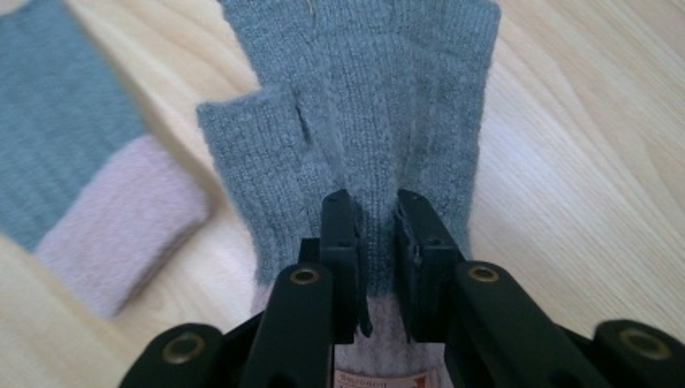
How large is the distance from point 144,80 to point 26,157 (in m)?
0.070

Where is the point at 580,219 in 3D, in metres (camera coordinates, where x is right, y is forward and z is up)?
(0.127, 0.184, -0.013)

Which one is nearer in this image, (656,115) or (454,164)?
(454,164)

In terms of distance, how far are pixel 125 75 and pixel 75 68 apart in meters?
0.023

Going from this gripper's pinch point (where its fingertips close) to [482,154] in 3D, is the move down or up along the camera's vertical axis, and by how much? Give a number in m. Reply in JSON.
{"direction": "up", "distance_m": 0.030}

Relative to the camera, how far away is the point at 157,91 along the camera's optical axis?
0.611ft

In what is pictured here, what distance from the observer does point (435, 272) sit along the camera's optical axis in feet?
0.247

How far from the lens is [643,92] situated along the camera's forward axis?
0.187m

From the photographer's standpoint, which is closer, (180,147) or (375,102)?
(375,102)

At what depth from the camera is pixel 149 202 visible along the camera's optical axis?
17.6 cm

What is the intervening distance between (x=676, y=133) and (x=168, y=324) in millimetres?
287

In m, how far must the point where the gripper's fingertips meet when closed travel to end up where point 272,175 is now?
0.034

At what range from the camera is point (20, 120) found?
179mm

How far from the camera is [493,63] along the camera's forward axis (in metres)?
0.186

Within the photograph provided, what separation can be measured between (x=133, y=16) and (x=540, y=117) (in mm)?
225

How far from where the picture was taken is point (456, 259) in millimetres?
75

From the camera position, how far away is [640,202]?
7.29 inches

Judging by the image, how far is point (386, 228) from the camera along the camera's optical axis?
97 millimetres

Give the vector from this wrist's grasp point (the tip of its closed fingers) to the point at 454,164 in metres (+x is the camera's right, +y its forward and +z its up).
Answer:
(0.028, 0.003, 0.018)

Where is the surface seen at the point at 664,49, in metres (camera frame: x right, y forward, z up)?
(0.174, 0.188, 0.078)

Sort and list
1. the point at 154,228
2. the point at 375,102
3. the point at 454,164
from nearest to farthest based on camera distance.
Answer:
the point at 375,102, the point at 454,164, the point at 154,228

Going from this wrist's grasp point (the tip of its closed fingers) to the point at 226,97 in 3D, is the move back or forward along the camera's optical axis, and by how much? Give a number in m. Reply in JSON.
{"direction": "forward", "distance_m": 0.074}

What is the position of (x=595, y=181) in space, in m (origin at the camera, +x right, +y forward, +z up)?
(0.135, 0.185, 0.007)

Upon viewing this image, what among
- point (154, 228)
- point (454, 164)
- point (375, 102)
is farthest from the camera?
point (154, 228)

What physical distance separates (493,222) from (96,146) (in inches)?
8.16

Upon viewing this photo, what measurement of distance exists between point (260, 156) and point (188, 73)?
0.383 ft

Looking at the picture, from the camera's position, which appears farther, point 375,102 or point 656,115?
point 656,115
